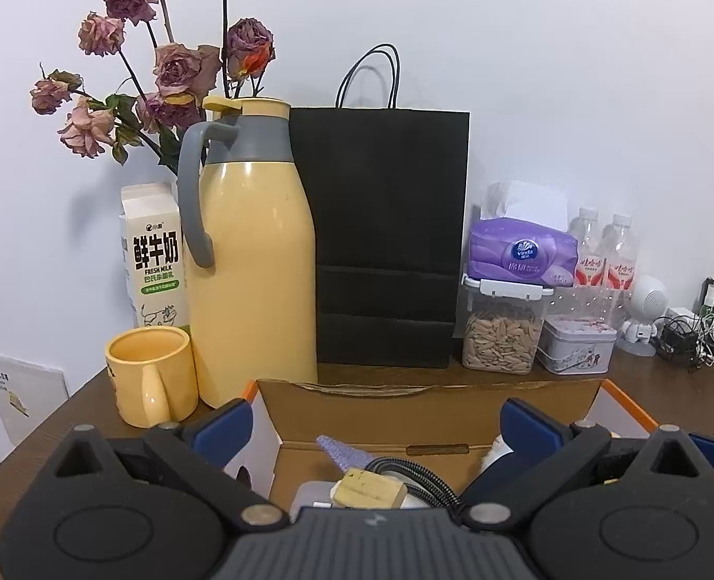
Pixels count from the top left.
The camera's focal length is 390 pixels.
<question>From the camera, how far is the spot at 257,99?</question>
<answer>About 323 mm</answer>
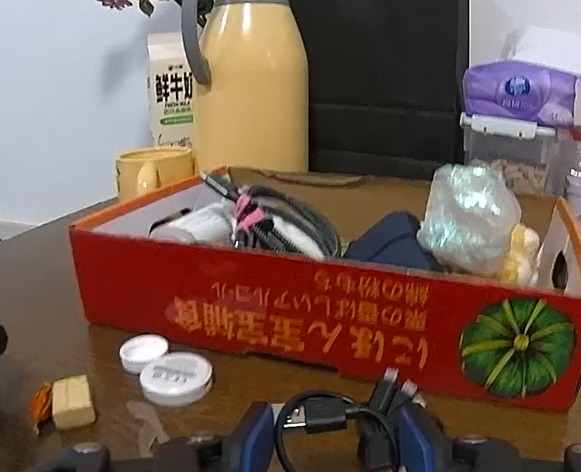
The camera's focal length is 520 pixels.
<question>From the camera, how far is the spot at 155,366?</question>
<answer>About 279 mm</answer>
